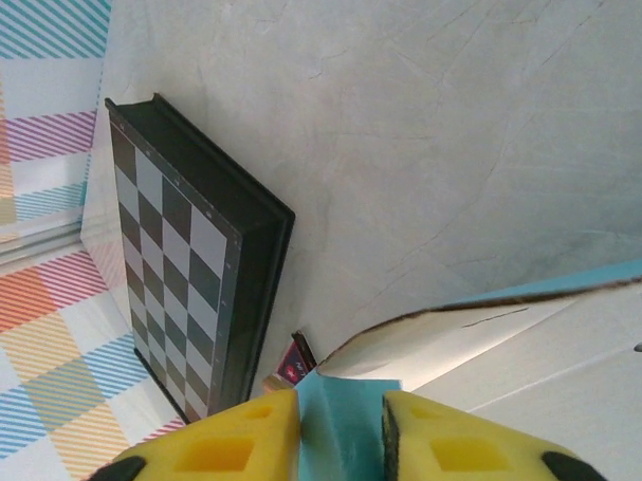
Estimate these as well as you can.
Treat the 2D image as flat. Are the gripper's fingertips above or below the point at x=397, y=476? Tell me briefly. In the 2D image, the gripper's fingertips are above the point at x=397, y=476.
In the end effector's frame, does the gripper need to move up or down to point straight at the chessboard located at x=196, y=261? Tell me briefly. Go down.
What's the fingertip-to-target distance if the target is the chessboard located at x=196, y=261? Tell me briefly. The gap is 9.8 inches.
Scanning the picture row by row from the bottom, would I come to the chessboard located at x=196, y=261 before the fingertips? No.
